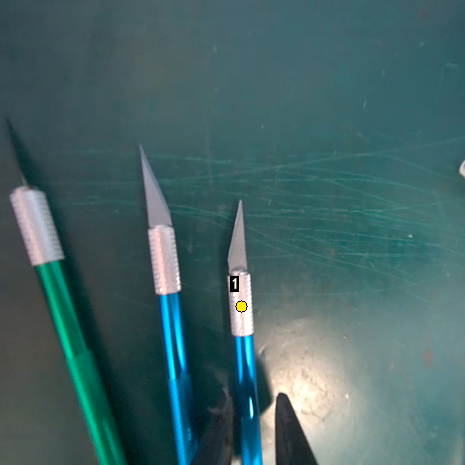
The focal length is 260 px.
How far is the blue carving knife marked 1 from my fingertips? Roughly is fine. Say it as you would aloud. Three centimetres
